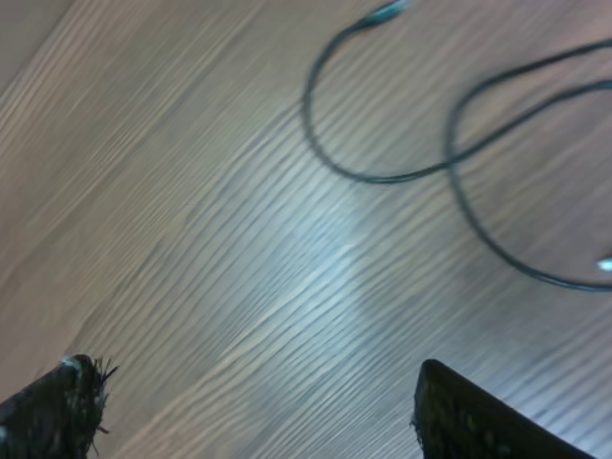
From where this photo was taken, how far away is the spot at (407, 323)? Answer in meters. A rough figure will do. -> Approx. 0.35 meters
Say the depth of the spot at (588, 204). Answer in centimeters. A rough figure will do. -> Approx. 33 centimeters
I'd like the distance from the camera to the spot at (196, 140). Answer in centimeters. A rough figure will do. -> Approx. 38 centimeters
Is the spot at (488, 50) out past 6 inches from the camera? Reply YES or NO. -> YES
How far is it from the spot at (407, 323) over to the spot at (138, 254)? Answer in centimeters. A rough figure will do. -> Approx. 26 centimeters
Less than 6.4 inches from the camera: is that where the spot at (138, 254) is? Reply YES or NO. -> NO
